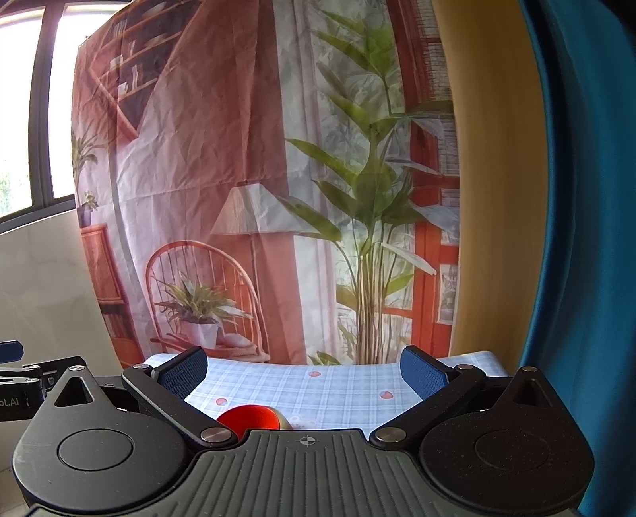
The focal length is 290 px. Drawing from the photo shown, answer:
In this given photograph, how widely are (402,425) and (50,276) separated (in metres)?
1.40

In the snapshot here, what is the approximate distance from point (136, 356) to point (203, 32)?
3.855ft

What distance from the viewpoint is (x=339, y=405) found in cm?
57.7

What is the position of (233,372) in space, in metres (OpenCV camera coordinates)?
(-0.182, 0.245, 0.724)

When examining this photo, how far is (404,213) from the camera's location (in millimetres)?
633

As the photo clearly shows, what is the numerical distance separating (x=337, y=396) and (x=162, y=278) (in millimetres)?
632

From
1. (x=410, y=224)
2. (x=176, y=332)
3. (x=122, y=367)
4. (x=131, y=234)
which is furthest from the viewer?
(x=122, y=367)

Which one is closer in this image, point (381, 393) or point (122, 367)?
point (381, 393)

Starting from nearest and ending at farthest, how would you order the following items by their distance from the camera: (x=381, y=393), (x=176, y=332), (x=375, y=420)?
(x=375, y=420), (x=381, y=393), (x=176, y=332)

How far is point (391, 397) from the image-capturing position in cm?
57.5

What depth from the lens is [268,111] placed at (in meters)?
0.63

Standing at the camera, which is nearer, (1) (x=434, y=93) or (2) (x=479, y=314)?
(1) (x=434, y=93)

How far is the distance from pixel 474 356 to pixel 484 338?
0.08m

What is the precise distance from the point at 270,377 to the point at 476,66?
920mm

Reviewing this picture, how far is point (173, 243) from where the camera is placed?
80.8 centimetres

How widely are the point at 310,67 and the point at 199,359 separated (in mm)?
692

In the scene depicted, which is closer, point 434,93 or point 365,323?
point 434,93

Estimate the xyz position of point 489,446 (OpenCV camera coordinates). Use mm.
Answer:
(39, 35, 46)

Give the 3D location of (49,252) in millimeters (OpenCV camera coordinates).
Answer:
(-1073, -104, 906)

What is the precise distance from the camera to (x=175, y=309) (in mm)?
891

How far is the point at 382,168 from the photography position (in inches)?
24.12

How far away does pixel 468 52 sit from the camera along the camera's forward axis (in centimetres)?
47.3

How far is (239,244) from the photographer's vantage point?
2.487 feet
